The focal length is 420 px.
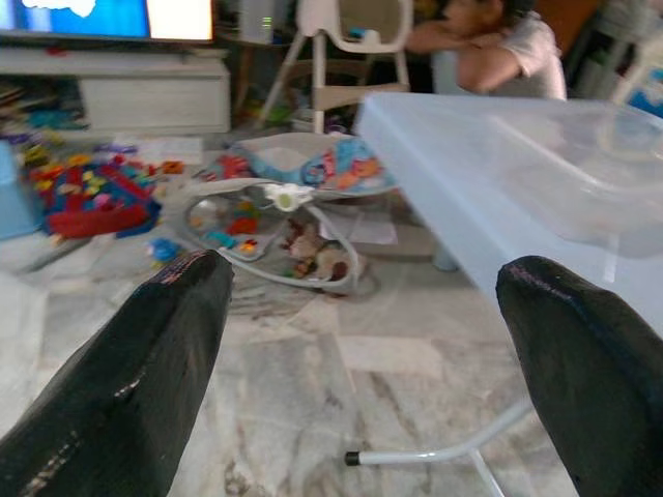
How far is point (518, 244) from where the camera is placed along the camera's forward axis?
275mm

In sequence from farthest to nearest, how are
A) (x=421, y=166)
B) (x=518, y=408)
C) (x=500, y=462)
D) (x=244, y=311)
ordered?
(x=244, y=311)
(x=500, y=462)
(x=518, y=408)
(x=421, y=166)

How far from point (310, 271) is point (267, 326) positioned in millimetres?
230

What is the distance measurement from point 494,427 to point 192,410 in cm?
82.1

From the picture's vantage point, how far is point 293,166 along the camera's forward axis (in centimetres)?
138.6

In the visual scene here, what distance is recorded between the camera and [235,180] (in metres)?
1.16

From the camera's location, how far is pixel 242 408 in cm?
92.4

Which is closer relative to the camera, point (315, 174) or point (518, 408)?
point (518, 408)

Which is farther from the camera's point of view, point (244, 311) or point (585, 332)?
point (244, 311)

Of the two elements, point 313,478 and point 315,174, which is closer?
point 313,478

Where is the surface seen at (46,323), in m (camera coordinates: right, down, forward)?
(-0.697, 0.194, 1.020)

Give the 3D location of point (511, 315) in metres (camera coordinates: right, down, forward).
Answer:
(0.041, 0.016, 0.096)

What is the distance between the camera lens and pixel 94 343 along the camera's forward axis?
64mm

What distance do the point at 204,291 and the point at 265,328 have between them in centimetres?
104.5

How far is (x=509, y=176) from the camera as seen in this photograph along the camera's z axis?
34.0cm

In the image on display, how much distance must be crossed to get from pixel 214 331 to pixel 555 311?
6.9 centimetres

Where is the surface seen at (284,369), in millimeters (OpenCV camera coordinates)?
(-116, 302, 1013)

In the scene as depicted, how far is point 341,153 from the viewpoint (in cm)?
132.7

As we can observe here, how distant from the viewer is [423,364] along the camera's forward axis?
3.559 feet

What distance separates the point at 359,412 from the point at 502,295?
3.070 ft

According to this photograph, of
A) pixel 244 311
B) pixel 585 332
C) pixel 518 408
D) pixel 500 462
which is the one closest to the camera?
pixel 585 332

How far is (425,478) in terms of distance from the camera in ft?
2.85

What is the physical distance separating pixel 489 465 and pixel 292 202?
2.471 ft
